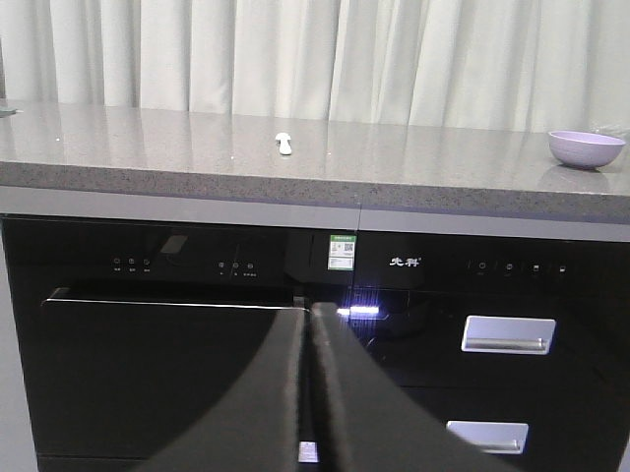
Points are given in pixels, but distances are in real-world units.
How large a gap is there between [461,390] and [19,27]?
1.39 metres

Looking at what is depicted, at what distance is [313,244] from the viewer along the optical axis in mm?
829

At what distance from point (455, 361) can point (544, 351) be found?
0.16 m

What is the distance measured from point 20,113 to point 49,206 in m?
0.51

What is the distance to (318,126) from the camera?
49.65 inches

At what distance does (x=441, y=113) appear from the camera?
1365 mm

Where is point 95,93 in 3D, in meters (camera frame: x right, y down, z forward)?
(-0.586, -0.348, 1.399)

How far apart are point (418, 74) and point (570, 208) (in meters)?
0.66

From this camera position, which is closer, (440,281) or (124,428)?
(440,281)

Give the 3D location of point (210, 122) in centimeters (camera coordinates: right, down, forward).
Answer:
(-22.8, -23.2, 120.8)

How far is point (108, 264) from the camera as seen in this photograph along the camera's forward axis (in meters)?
0.83

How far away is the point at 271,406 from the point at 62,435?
41.47 inches

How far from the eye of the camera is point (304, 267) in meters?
0.84

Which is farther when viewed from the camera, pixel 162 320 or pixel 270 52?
pixel 270 52

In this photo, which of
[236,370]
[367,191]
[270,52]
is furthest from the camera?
[270,52]

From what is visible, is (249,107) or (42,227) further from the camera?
(249,107)

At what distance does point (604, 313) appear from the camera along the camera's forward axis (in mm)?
883

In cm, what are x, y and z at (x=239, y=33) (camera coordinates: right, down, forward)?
(-16.7, -48.1, 129.6)

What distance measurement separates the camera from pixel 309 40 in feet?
4.26

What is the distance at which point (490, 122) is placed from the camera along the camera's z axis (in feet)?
4.54

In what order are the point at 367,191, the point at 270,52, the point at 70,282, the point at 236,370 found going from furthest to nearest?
the point at 270,52 → the point at 236,370 → the point at 70,282 → the point at 367,191

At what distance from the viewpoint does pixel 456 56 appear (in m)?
1.33

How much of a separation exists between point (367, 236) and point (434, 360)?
282 mm
